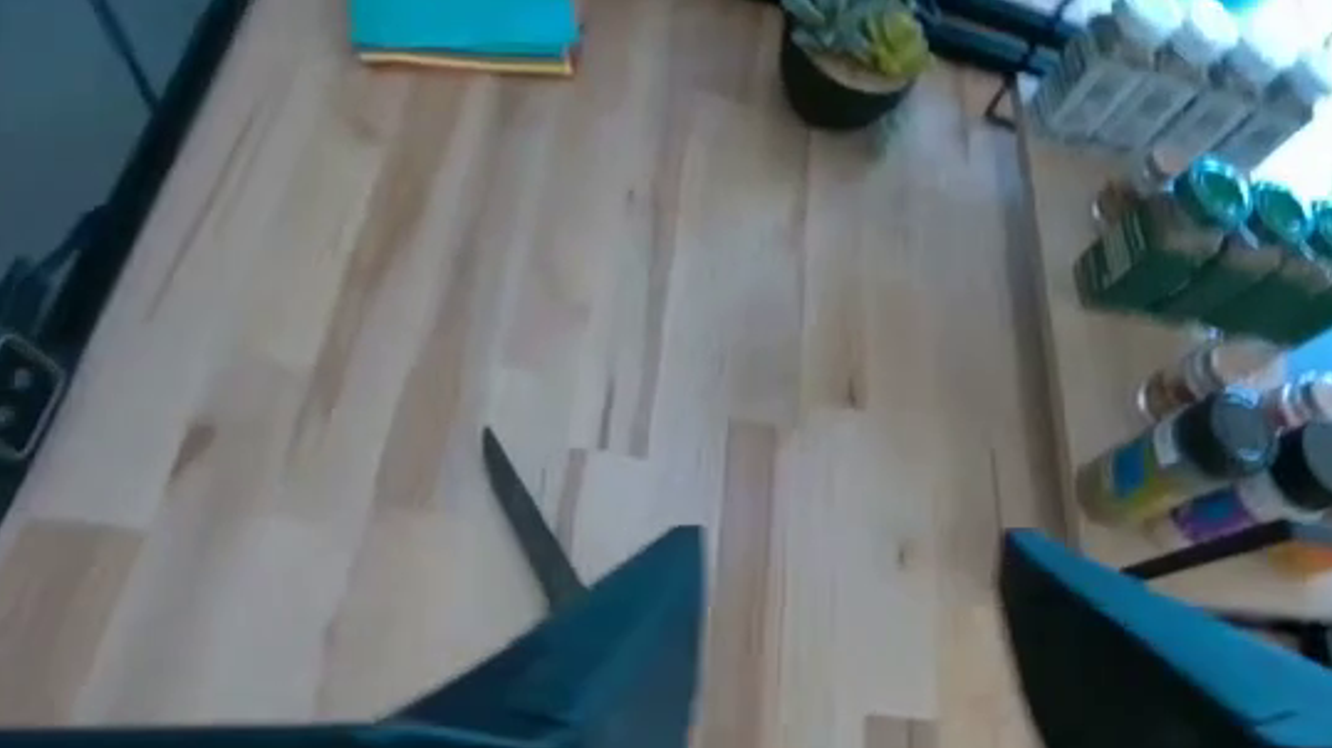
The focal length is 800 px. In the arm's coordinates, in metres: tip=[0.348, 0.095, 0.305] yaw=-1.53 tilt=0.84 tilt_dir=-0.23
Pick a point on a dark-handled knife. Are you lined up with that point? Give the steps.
Dark-handled knife: pixel (555, 575)
Going straight down, the gripper lands at: (615, 725)
Offset right in the image ≈ -0.036 m
Offset up in the image ≈ 0.070 m
Image right, in the arm's axes = (cos(yaw), sin(yaw)) = (cos(-1.53), sin(-1.53)) = (0.041, -0.999)
Image up, in the arm's axes = (-sin(yaw), cos(yaw)) = (0.999, 0.041)
Move = offset right · image right + offset up · image up = -0.036 · (0.041, -0.999) + 0.070 · (0.999, 0.041) = (0.068, 0.039) m
Goal = tip + move = (0.348, 0.095) + (0.068, 0.039) = (0.416, 0.134) m
Distance to move = √(0.068² + 0.039²) = 0.078 m
Lined up (within 0.02 m)? 0.078 ≥ 0.02, so no
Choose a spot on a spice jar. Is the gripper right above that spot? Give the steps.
Spice jar: pixel (1204, 447)
Going straight down, the gripper lands at: (615, 725)
Offset right in the image ≈ 0.257 m
Offset up in the image ≈ 0.123 m
Image right, in the arm's axes = (cos(yaw), sin(yaw)) = (cos(-1.53), sin(-1.53)) = (0.041, -0.999)
Image up, in the arm's axes = (-sin(yaw), cos(yaw)) = (0.999, 0.041)
Move = offset right · image right + offset up · image up = 0.257 · (0.041, -0.999) + 0.123 · (0.999, 0.041) = (0.133, -0.252) m
Goal = tip + move = (0.348, 0.095) + (0.133, -0.252) = (0.481, -0.157) m
Distance to move = √(0.133² + (-0.252)²) = 0.285 m
Lined up (within 0.02 m)? 0.285 ≥ 0.02, so no
